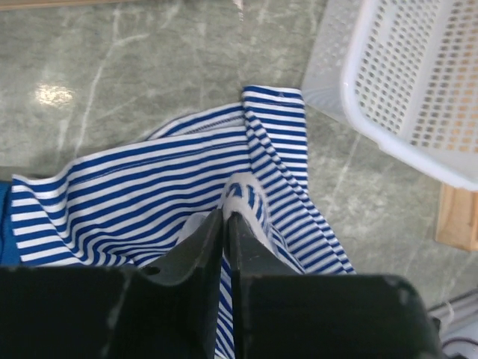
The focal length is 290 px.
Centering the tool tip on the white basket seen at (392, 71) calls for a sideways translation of 20 cm to the right.
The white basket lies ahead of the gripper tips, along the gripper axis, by 27 cm.
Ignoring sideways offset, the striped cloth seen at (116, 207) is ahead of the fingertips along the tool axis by 5 cm.
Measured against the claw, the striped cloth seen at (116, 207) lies left.
